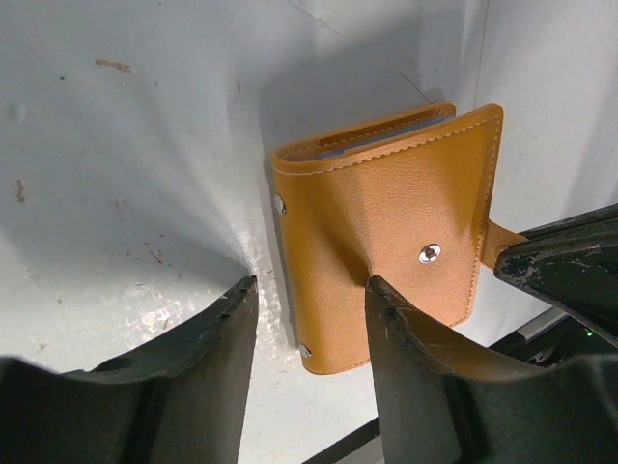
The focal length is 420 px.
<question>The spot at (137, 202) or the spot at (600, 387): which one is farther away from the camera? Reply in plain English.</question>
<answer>The spot at (137, 202).</answer>
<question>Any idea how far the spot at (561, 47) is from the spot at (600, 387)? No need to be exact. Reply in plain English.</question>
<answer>Looks like 18 centimeters.</answer>
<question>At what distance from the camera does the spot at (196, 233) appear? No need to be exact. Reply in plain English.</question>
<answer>It's about 13 centimeters away.</answer>
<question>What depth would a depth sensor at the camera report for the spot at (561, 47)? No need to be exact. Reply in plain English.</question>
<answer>The spot at (561, 47) sits about 17 centimeters away.</answer>
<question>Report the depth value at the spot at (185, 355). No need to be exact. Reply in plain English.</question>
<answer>The spot at (185, 355) sits about 8 centimeters away.</answer>
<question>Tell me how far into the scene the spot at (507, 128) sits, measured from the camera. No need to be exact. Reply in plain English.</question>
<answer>Around 18 centimeters.</answer>
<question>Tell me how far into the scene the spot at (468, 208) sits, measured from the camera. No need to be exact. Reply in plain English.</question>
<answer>Around 15 centimeters.</answer>
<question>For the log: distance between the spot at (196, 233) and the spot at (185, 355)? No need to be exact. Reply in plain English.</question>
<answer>Best guess: 6 centimeters.</answer>
